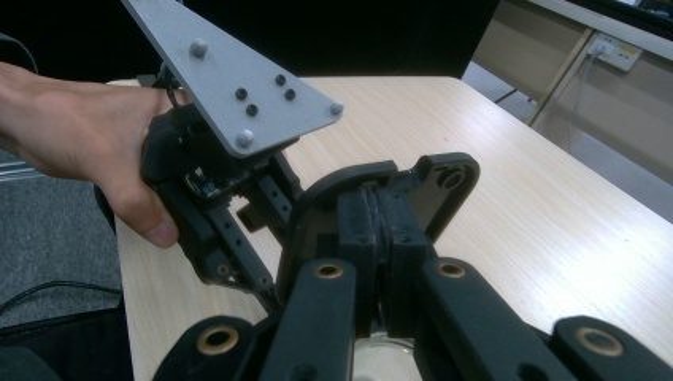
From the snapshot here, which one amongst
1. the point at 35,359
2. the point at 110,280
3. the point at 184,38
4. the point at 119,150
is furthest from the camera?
the point at 110,280

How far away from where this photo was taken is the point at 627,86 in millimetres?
1275

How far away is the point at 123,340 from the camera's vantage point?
0.869 feet

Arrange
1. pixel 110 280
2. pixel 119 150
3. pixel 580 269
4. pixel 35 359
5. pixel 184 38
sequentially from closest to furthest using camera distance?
pixel 184 38, pixel 119 150, pixel 35 359, pixel 580 269, pixel 110 280

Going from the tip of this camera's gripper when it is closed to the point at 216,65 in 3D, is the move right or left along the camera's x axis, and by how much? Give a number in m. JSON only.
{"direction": "left", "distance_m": 0.049}

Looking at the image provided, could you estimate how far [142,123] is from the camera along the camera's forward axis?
6.29 inches

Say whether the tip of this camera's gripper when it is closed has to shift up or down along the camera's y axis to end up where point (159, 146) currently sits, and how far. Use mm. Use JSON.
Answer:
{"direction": "up", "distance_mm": 28}

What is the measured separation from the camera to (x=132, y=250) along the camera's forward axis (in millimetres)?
245

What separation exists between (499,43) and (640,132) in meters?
0.68

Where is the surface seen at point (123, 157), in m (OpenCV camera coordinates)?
(-0.092, -0.015, 0.148)

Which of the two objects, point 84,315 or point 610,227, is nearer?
point 84,315

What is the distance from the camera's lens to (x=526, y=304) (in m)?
0.29

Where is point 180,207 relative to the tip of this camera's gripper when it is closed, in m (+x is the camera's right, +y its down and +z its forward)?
(-0.079, -0.001, 0.042)

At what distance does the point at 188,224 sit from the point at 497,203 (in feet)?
1.11

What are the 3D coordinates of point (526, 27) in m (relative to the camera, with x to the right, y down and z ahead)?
(0.832, -0.713, 1.488)

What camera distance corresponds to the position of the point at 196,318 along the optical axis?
22.1 centimetres

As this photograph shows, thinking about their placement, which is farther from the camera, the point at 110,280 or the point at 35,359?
the point at 110,280

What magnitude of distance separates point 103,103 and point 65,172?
1.38 inches

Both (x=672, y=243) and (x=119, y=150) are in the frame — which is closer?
(x=119, y=150)

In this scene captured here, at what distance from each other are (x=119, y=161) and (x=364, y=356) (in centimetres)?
18.6

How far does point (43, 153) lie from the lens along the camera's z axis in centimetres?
15.1

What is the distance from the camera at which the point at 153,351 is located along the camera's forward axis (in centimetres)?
20.2

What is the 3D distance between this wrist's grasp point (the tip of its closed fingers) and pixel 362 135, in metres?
0.32

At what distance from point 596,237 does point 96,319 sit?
0.50 m

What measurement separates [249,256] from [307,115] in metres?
0.08

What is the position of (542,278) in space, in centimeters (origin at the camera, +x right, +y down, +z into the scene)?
(19.1, 8.1, 31.6)

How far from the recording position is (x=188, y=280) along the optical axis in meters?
0.24
